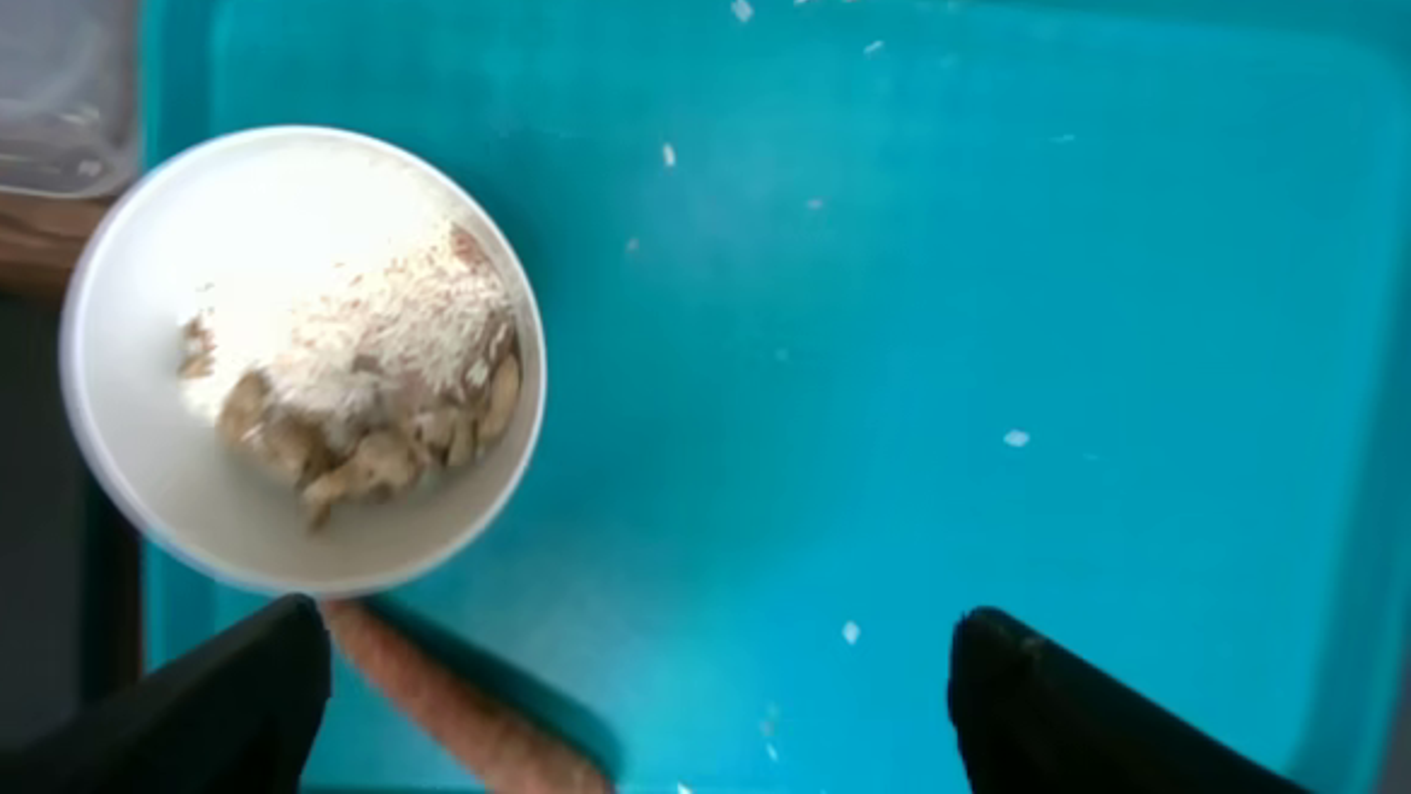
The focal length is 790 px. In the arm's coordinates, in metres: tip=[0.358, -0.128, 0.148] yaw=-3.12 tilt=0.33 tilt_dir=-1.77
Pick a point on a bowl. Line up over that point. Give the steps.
Bowl: pixel (182, 230)
Going straight down, the gripper lands at: (602, 405)
Offset right in the picture ~ -0.111 m
Offset up in the picture ~ 0.052 m
Picture right, in the arm's axes = (cos(yaw), sin(yaw)) = (cos(-3.12), sin(-3.12)) = (-1.000, -0.022)
Picture up, in the arm's axes = (-sin(yaw), cos(yaw)) = (0.022, -1.000)
Move = offset right * picture right + offset up * picture up = -0.111 * (-1.000, -0.022) + 0.052 * (0.022, -1.000) = (0.112, -0.050) m
New position = tip + move = (0.358, -0.128) + (0.112, -0.050) = (0.470, -0.178) m
Length of the move = sqrt(0.112**2 + (-0.050)**2) = 0.123 m
Already lined up (within 0.02 m)? 0.123 >= 0.02, so no
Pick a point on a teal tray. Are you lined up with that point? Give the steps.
Teal tray: pixel (1028, 223)
Going straight down, the gripper lands at: (602, 405)
Offset right in the picture ~ 0.135 m
Offset up in the picture ~ 0.059 m
Picture right, in the arm's axes = (cos(yaw), sin(yaw)) = (cos(-3.12), sin(-3.12)) = (-1.000, -0.022)
Picture up, in the arm's axes = (-sin(yaw), cos(yaw)) = (0.022, -1.000)
Move = offset right * picture right + offset up * picture up = 0.135 * (-1.000, -0.022) + 0.059 * (0.022, -1.000) = (-0.134, -0.062) m
New position = tip + move = (0.358, -0.128) + (-0.134, -0.062) = (0.224, -0.190) m
Length of the move = sqrt((-0.134)**2 + (-0.062)**2) = 0.148 m
Lined up (within 0.02 m)? 0.148 >= 0.02, so no
